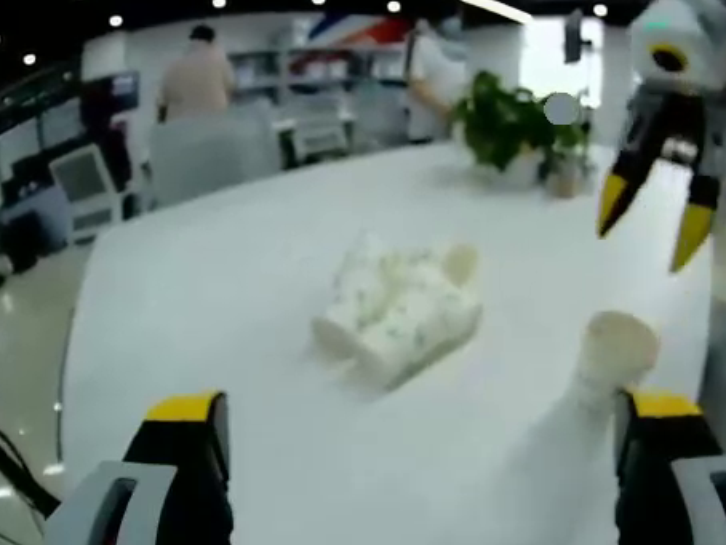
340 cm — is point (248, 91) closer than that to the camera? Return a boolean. False
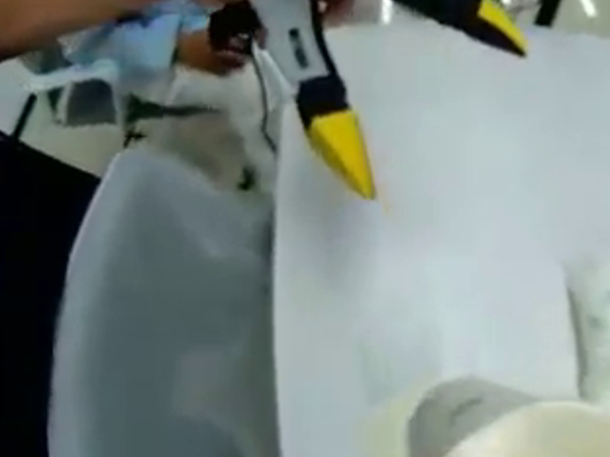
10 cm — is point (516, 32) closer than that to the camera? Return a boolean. False
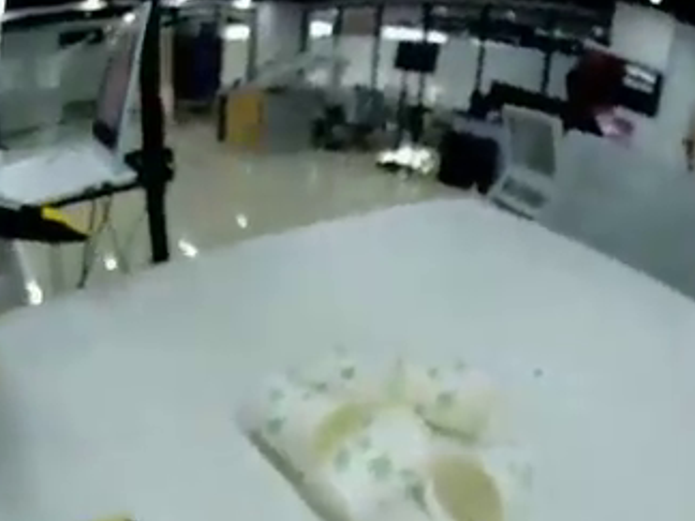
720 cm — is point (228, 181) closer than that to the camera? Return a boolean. True
